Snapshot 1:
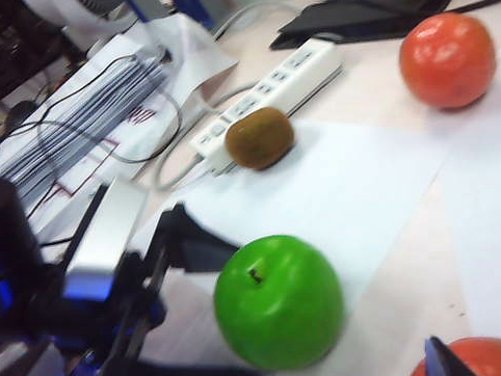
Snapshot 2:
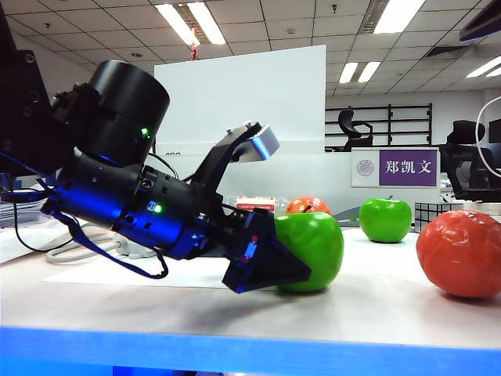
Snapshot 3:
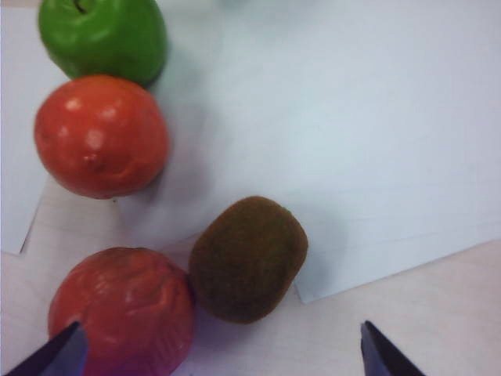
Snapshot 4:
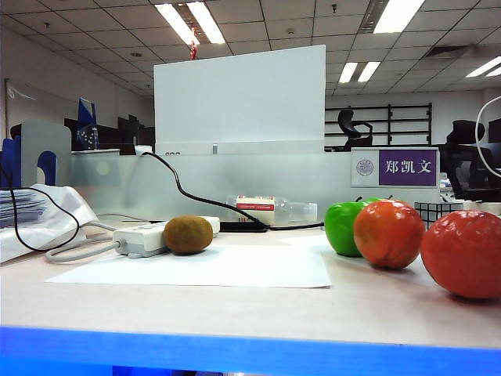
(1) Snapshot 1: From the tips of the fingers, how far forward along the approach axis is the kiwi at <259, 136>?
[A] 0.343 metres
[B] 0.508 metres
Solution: [A] 0.343 metres
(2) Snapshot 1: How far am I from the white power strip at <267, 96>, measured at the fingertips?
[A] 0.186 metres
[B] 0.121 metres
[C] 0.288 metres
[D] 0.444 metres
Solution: [D] 0.444 metres
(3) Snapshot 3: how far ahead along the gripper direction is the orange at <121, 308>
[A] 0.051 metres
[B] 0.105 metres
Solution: [A] 0.051 metres
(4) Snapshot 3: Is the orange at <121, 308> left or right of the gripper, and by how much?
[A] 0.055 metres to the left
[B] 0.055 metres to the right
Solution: [A] 0.055 metres to the left
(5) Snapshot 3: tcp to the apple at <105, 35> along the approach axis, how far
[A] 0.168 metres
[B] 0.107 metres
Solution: [A] 0.168 metres
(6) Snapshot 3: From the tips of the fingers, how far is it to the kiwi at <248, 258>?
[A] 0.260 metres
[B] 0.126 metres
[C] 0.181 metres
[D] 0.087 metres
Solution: [D] 0.087 metres
